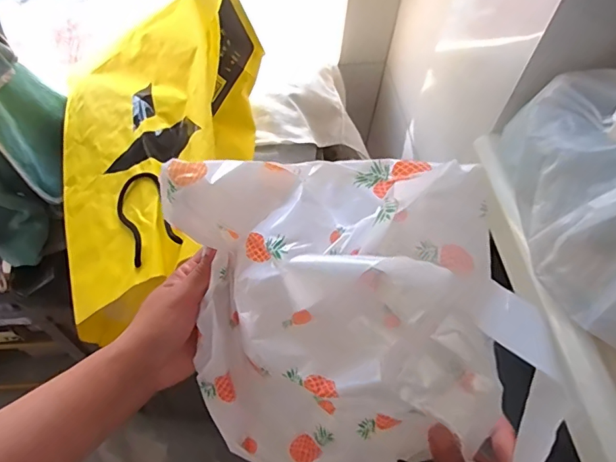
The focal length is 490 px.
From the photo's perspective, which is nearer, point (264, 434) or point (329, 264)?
point (329, 264)

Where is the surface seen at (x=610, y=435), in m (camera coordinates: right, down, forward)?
(0.248, 0.169, 0.441)

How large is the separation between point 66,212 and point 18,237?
0.183 metres

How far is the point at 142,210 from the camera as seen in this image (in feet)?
1.618

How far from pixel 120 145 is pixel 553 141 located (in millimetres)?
445

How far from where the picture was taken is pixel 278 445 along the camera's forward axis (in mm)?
383

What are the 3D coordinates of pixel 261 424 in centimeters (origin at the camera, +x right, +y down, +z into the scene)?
(-3.8, 15.2, 38.5)

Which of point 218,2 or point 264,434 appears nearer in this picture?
point 264,434

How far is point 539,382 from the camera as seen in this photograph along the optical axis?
302 millimetres

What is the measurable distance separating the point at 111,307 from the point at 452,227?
0.323m

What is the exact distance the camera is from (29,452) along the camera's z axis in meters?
0.314

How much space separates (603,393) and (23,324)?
110.5 cm

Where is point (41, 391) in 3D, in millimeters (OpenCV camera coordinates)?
(-195, 117, 338)

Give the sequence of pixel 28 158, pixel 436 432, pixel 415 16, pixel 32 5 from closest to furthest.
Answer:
pixel 436 432 < pixel 28 158 < pixel 415 16 < pixel 32 5

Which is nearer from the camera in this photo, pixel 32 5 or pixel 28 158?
pixel 28 158

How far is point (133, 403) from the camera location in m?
0.353

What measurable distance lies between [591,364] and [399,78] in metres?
0.618

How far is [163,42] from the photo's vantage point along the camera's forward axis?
0.593 metres

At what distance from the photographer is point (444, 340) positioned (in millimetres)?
372

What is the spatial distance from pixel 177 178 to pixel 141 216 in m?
0.195

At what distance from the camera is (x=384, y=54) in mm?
949

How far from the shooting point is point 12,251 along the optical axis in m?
0.658

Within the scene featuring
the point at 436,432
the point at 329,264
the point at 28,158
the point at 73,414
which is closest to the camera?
the point at 329,264
